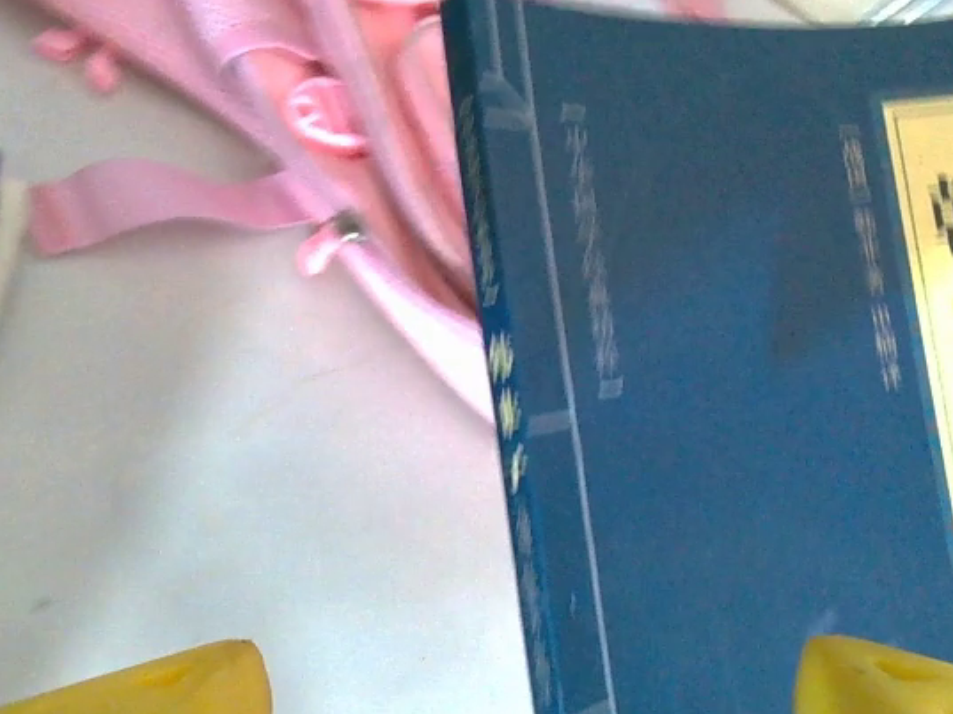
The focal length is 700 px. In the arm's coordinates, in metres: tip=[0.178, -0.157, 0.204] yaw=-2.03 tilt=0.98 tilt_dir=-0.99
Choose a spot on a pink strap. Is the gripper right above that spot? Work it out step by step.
Pink strap: at (164, 194)
Where the gripper would land: (195, 674)
Error right in the image ≈ -0.039 m
Error up in the image ≈ 0.177 m
Image right, in the arm's axes = (cos(yaw), sin(yaw)) = (cos(-2.03), sin(-2.03)) = (-0.443, -0.896)
Image up, in the arm's axes = (-sin(yaw), cos(yaw)) = (0.896, -0.443)
Move = error right · image right + error up · image up = -0.039 · (-0.443, -0.896) + 0.177 · (0.896, -0.443) = (0.176, -0.043) m
New position = tip + move = (0.178, -0.157) + (0.176, -0.043) = (0.354, -0.200) m
Length of the move = √(0.176² + (-0.043)²) = 0.181 m
Lined up (within 0.02 m)? 0.181 ≥ 0.02, so no
